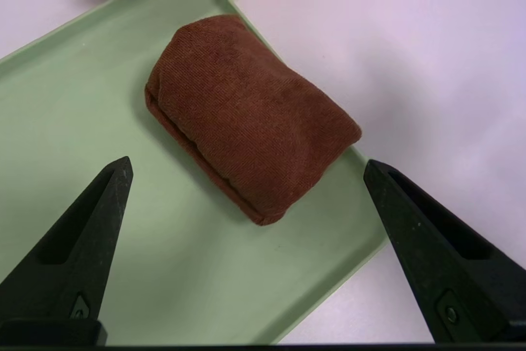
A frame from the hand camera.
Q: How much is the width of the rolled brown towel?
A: 84 mm
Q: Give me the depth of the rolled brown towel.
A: 178 mm
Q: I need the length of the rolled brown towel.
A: 120 mm
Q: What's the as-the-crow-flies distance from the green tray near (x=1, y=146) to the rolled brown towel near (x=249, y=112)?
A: 178 mm
